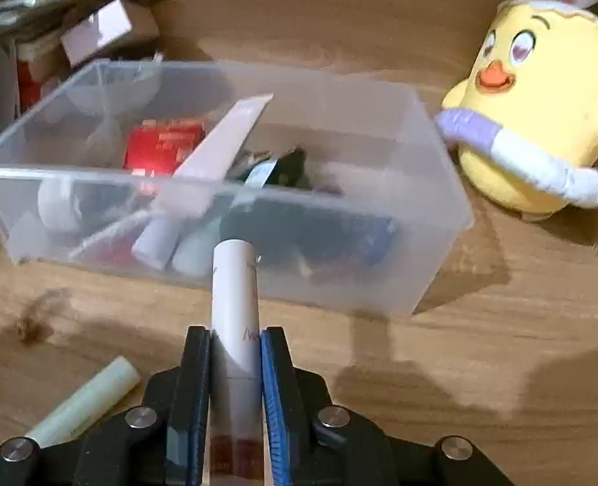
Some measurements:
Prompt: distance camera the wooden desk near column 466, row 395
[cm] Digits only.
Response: 19

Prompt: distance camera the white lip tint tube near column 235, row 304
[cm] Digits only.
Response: 12

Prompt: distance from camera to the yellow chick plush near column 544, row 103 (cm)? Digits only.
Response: 23

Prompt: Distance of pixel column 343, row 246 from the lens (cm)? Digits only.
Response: 18

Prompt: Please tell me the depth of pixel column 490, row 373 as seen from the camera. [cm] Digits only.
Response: 20

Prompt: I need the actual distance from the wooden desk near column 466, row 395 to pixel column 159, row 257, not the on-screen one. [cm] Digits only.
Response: 18

